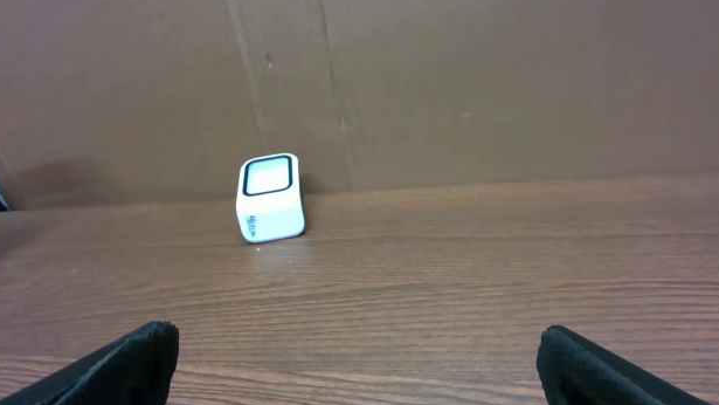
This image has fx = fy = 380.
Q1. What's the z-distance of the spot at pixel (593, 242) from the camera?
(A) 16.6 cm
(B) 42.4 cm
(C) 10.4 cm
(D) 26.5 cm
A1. B

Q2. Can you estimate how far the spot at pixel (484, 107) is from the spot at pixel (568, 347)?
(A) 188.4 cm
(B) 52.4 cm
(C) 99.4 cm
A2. B

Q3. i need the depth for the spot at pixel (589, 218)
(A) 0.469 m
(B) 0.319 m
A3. A

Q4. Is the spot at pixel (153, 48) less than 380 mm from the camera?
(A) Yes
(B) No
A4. B

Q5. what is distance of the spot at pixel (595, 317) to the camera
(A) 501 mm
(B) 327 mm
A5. B

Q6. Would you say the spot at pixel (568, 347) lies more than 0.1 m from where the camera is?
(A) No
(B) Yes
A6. A

